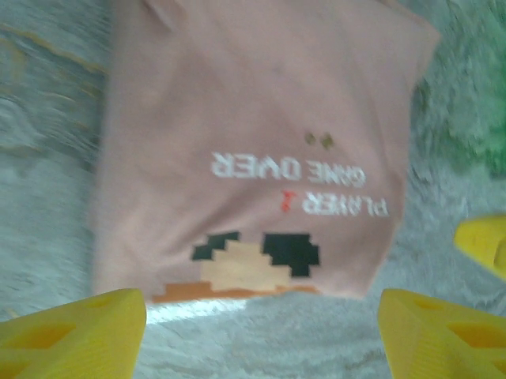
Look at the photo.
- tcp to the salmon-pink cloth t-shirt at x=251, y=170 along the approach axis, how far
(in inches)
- 4 inches
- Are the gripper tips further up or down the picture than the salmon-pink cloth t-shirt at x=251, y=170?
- down
